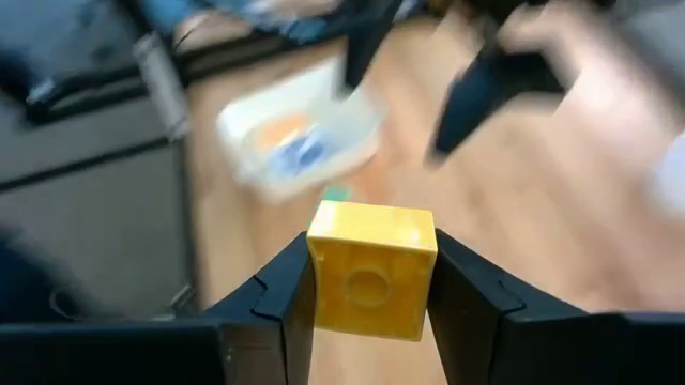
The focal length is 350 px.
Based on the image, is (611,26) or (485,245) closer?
(485,245)

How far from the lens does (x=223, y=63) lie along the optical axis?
62.9 cm

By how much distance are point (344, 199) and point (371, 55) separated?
0.323 m

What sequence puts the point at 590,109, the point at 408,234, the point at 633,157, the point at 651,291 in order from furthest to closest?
the point at 590,109 → the point at 633,157 → the point at 651,291 → the point at 408,234

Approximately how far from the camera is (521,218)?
1.511 feet

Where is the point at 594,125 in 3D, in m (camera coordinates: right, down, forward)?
(0.379, -0.098, 0.519)

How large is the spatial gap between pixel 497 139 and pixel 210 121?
45.6 centimetres

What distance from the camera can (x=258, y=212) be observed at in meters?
0.495

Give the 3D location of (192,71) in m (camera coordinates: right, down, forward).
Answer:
(-0.268, -0.215, 0.624)

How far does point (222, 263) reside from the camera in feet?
1.519

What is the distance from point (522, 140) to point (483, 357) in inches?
20.54

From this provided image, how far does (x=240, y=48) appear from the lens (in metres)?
0.643

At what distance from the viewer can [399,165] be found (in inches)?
20.20

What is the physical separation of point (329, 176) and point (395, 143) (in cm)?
11.4

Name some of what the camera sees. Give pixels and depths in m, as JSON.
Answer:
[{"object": "yellow brick", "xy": [371, 271], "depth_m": 0.086}]

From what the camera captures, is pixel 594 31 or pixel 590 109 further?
pixel 594 31

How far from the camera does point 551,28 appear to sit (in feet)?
2.042

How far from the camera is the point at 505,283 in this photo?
0.071 metres
